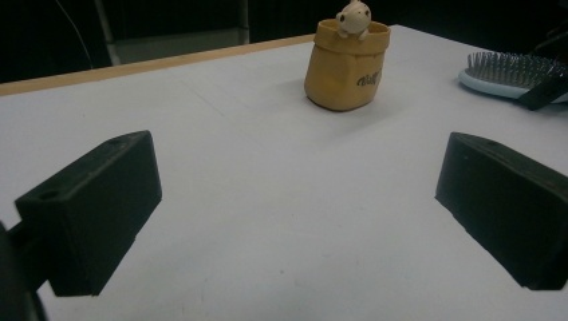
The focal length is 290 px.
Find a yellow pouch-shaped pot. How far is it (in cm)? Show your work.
Pixel: (344, 66)
Endpoints: (313, 48), (382, 63)
Size in the image = sqrt((382 - 313)**2 + (63 - 48)**2) = 71 px
Physical size ~ 7.3 cm
Depth = focal length * physical size / size in the image = 290 * 7.3 / 71 = 29.8 cm
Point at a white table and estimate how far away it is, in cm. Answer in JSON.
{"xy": [268, 201], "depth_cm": 19.9}
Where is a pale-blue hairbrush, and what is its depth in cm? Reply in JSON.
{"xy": [513, 72], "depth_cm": 35.9}
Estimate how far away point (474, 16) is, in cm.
110.7
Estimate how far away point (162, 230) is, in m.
0.17
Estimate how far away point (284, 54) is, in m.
0.46
